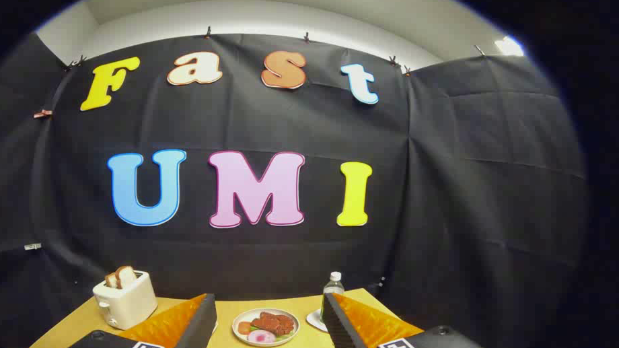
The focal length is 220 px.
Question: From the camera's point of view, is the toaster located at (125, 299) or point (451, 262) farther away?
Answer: Point (451, 262).

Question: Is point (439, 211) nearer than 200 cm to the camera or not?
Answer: Yes.

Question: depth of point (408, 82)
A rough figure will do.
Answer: Approximately 108 cm.

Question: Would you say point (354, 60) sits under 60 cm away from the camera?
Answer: No.

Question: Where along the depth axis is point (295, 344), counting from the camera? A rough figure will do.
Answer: Approximately 41 cm.

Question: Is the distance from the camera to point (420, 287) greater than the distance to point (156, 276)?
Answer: Yes.

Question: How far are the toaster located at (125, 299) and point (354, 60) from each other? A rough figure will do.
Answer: Approximately 148 cm.

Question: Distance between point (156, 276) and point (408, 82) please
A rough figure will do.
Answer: Approximately 164 cm.

